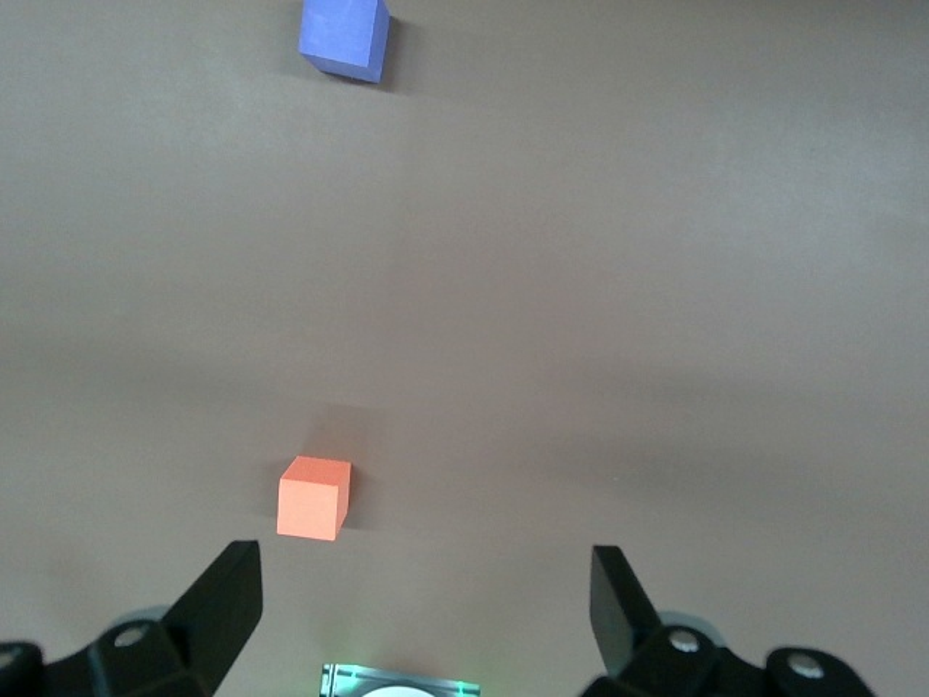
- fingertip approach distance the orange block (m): 0.391
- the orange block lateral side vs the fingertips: left
